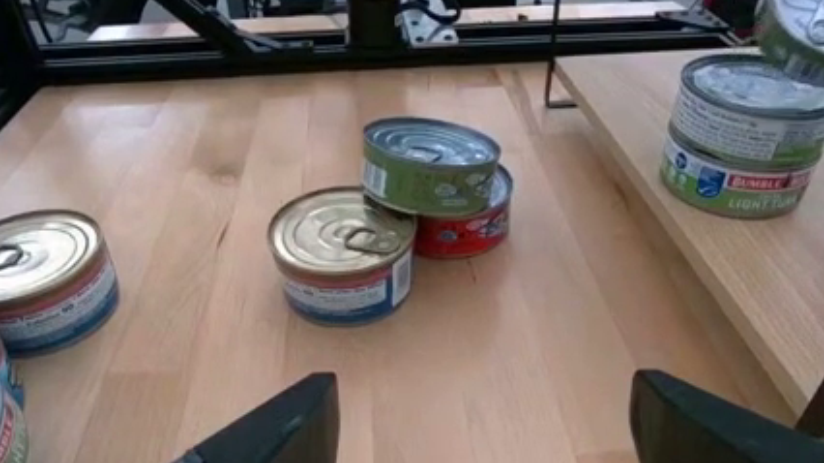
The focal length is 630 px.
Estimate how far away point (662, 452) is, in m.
0.094
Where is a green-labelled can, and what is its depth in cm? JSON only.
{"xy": [432, 159], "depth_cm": 36.4}
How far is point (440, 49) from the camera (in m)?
0.668
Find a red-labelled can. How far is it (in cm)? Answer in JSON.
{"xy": [453, 237], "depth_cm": 39.7}
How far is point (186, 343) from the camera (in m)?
0.353
